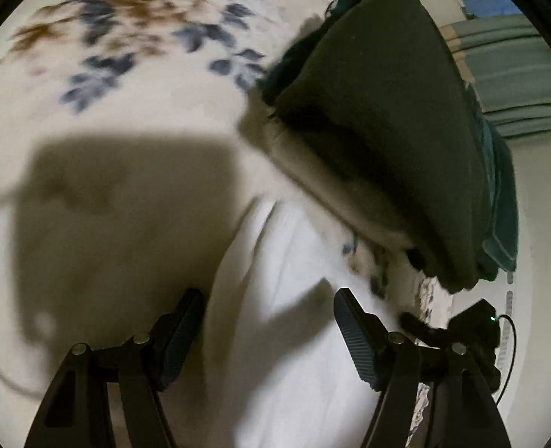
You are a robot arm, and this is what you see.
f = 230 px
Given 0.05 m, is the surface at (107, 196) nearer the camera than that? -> no
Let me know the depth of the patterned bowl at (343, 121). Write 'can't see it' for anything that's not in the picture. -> can't see it
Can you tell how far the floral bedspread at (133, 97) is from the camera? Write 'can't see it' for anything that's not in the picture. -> 0.085 m
